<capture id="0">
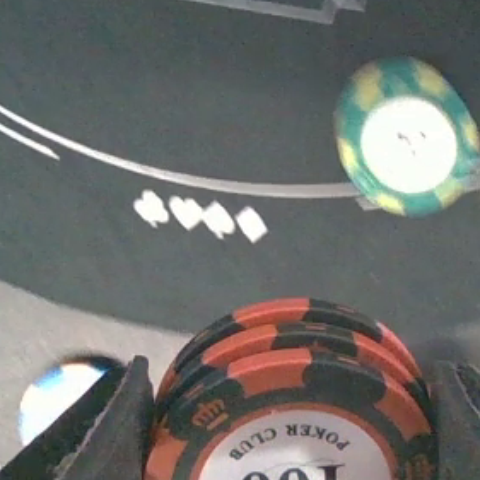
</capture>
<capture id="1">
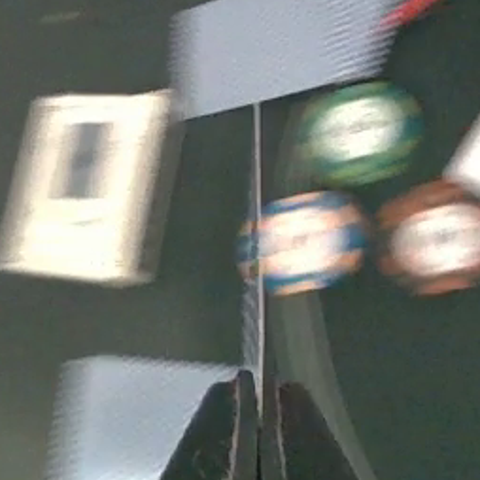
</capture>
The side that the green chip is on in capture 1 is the right.
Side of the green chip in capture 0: right.
